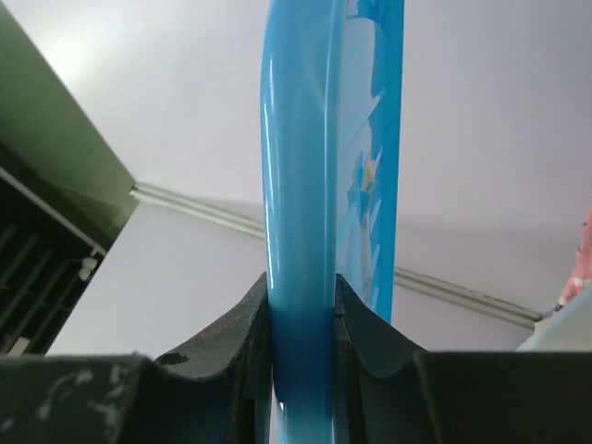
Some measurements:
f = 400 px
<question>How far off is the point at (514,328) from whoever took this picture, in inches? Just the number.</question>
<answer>31.2</answer>
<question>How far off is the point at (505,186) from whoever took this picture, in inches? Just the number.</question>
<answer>19.9</answer>
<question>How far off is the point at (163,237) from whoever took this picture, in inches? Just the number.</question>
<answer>37.3</answer>
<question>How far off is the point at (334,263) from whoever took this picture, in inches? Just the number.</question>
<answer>4.1</answer>
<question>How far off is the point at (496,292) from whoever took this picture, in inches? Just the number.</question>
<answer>30.6</answer>
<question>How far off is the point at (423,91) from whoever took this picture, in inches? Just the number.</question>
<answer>16.9</answer>
